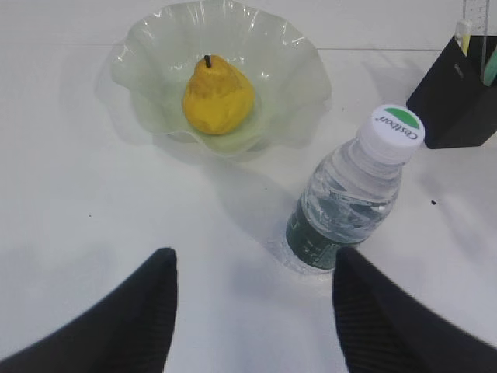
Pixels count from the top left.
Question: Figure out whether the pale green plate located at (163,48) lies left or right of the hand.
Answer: left

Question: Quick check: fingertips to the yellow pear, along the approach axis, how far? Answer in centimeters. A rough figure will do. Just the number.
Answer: 26

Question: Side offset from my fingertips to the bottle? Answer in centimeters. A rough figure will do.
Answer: 6 to the right

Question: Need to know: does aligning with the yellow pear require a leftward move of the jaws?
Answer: yes

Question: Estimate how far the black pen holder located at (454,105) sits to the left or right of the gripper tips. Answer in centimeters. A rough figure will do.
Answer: 21 to the right

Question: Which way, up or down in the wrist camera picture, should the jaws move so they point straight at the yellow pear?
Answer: up

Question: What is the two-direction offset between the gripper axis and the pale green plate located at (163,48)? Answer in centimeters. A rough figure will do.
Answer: 10 to the left / 5 up

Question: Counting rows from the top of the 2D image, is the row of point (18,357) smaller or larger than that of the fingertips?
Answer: larger

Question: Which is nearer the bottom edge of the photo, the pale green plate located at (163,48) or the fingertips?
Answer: the fingertips

